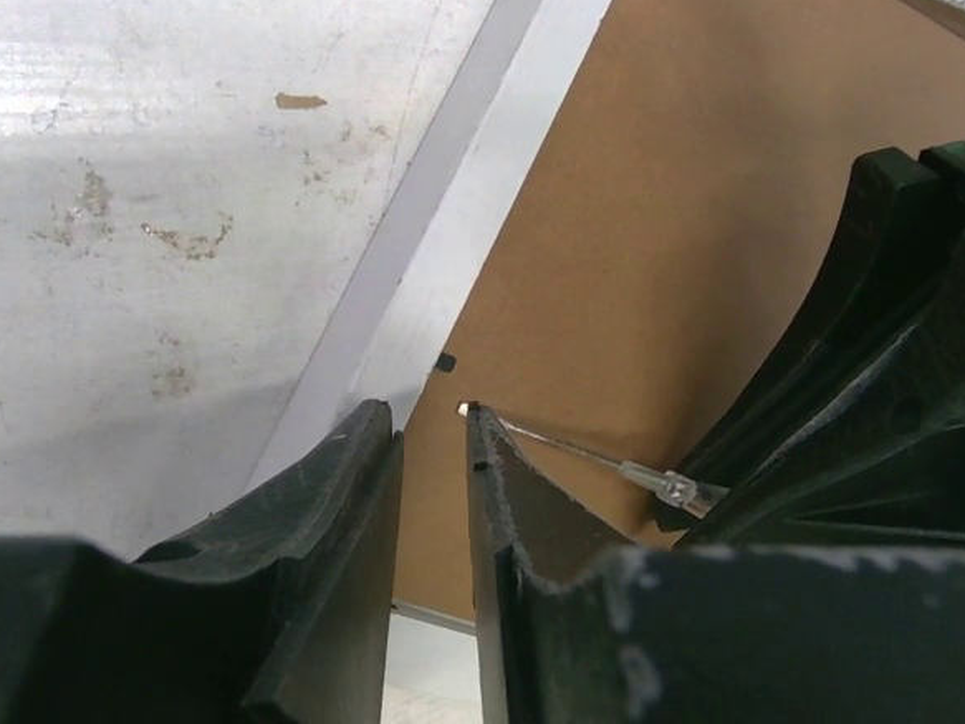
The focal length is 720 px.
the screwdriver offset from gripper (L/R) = right: 7.2 centimetres
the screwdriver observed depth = 20.8 centimetres
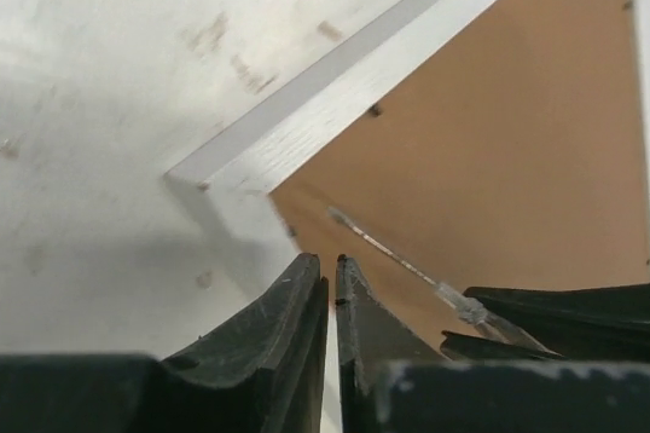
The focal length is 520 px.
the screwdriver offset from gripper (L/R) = right: 6.5 centimetres
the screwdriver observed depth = 20.9 centimetres
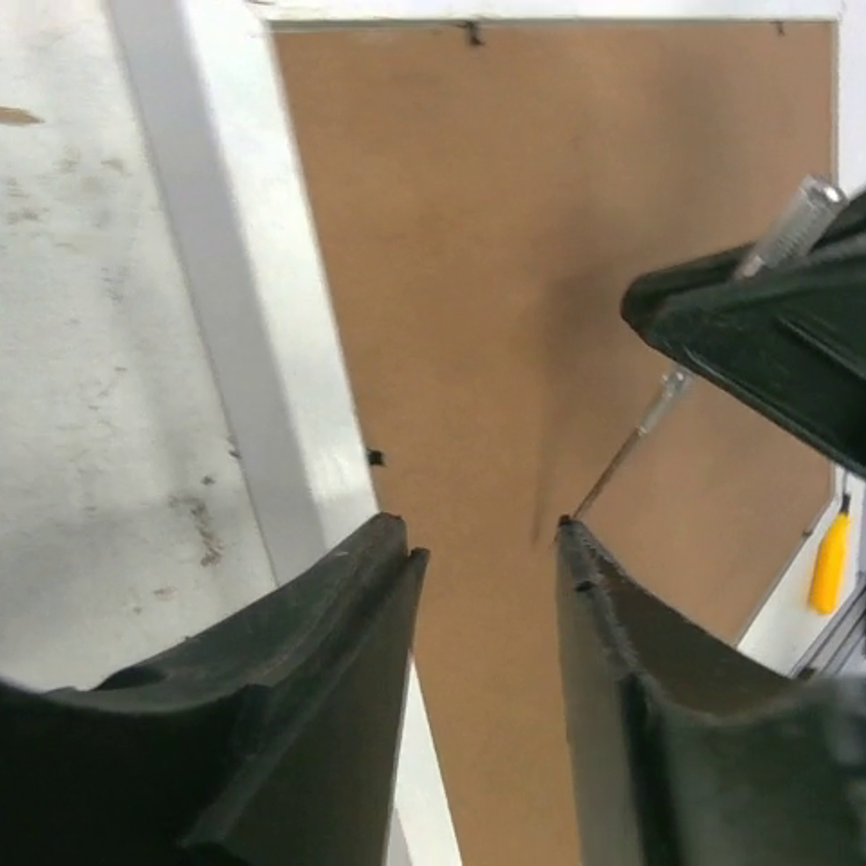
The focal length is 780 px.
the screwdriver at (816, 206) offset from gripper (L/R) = right: 9.4 centimetres
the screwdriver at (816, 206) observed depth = 22.5 centimetres
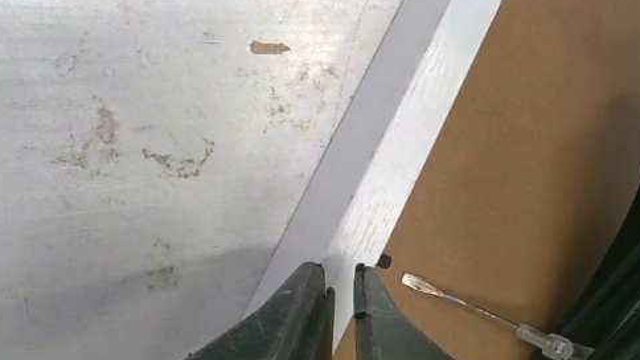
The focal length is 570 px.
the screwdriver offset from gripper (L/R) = right: 8.0 centimetres
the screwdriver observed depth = 21.4 centimetres
